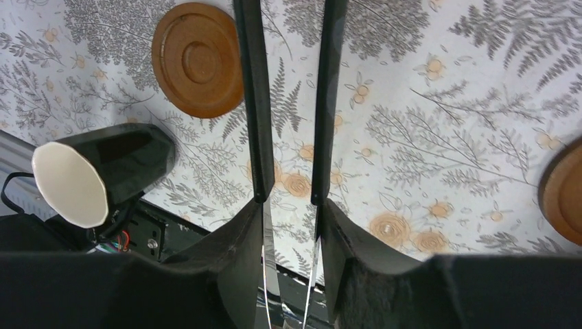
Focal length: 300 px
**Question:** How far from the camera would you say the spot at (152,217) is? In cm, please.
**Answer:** 40.4 cm.

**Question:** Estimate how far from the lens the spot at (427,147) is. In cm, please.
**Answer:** 26.7 cm.

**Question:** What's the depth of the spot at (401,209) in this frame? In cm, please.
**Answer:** 29.6 cm.

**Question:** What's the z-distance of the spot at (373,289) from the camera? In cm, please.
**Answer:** 4.8 cm.

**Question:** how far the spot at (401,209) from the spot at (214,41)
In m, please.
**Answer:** 0.245 m.

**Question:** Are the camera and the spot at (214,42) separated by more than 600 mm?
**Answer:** No.

